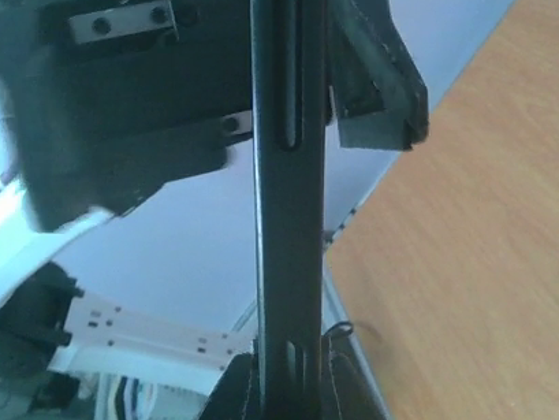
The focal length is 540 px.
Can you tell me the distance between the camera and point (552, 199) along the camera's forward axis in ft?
1.662

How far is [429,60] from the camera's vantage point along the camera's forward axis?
0.753 m

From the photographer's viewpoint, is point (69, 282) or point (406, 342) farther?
point (406, 342)

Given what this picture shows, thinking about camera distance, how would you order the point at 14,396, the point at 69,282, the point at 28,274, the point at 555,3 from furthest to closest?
the point at 14,396, the point at 555,3, the point at 69,282, the point at 28,274

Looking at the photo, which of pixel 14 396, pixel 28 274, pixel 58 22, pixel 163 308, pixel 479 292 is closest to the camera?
pixel 58 22

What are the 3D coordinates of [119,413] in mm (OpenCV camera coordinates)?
(-303, 386, 1030)

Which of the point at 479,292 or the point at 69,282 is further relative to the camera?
the point at 479,292

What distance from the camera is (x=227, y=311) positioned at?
940 mm

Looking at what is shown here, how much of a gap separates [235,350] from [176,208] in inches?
12.70

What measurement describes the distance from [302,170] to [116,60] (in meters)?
0.142

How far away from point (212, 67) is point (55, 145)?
0.059 metres

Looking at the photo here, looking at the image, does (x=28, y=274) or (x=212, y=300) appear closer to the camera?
(x=28, y=274)

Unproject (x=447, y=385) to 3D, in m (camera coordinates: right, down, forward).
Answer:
(0.166, 0.173, 0.533)

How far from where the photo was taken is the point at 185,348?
0.520 m

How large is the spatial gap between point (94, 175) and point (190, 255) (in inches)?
27.04

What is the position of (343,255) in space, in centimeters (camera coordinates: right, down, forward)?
(9.2, 6.4, 76.9)

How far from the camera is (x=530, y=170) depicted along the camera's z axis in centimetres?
54.1

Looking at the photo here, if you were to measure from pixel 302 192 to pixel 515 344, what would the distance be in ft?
1.598

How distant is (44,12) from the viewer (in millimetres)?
175

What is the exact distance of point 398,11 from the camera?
706 millimetres

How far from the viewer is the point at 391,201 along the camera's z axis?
71.9 centimetres

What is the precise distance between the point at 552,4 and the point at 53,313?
617 millimetres

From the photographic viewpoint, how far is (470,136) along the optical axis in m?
0.635
